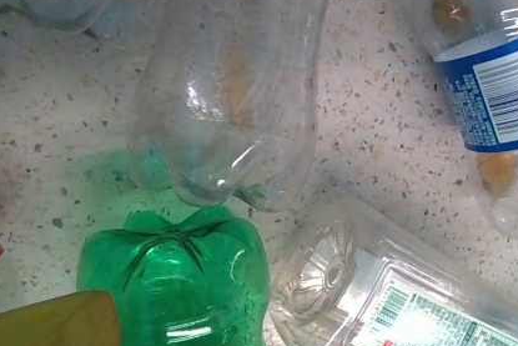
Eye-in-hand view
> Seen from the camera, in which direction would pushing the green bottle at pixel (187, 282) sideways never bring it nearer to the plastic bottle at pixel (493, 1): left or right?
Left.
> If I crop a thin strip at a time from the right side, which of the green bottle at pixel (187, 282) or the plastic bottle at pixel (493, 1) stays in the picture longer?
The green bottle.
